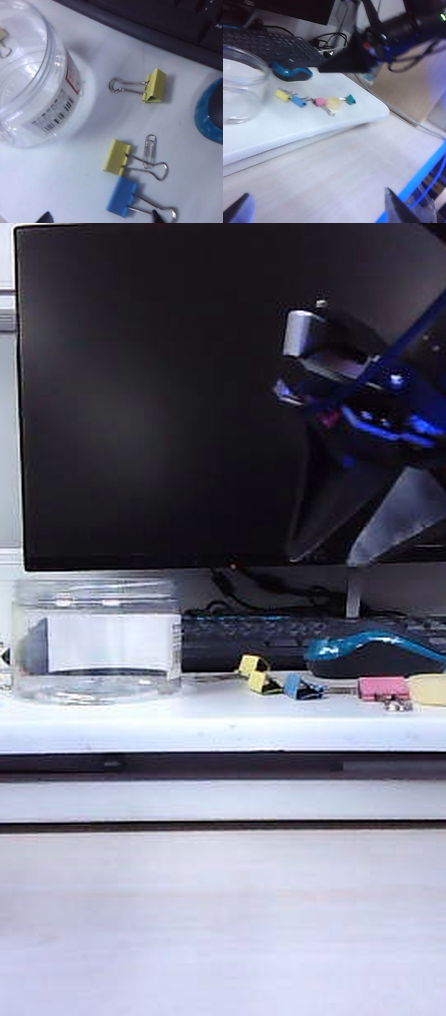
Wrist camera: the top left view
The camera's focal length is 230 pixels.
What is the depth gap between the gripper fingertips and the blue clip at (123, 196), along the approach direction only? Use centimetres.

Roughly 5.6 centimetres.

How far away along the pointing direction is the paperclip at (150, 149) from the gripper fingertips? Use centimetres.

8.5 centimetres.

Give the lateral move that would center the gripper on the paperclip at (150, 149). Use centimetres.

From here, 2.7 centimetres to the right.

